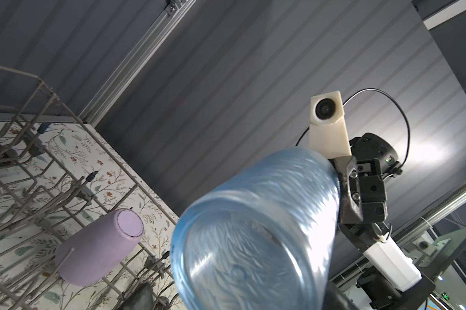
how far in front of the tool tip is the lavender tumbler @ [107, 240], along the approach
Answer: 14.8 cm
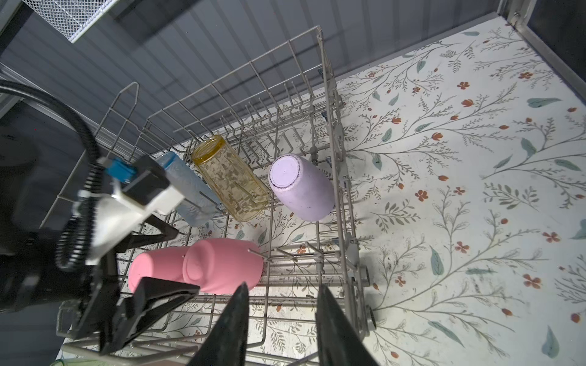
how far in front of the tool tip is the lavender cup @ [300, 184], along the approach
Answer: 16.3 cm
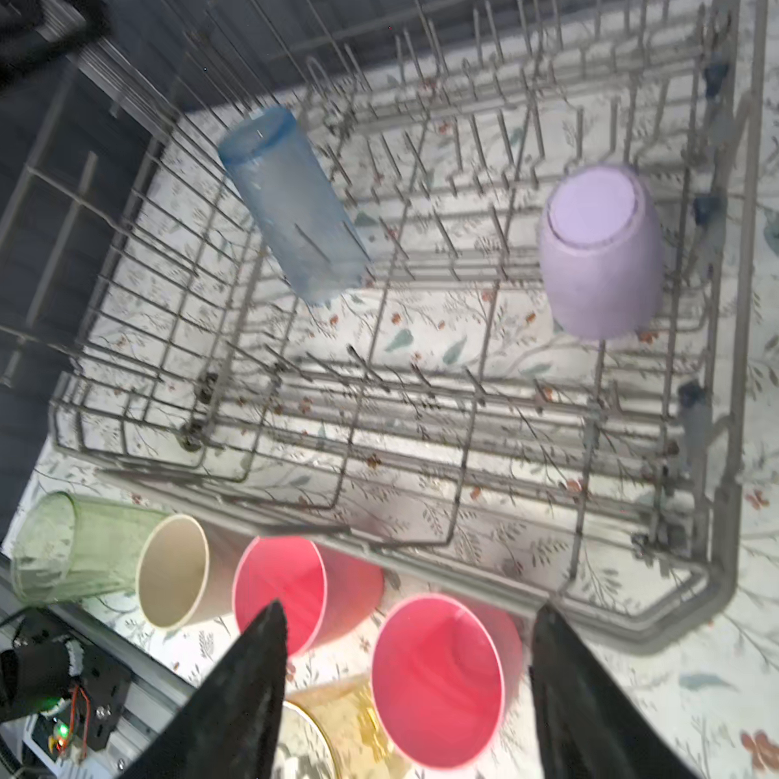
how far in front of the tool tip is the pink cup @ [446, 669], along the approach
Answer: 13.5 cm
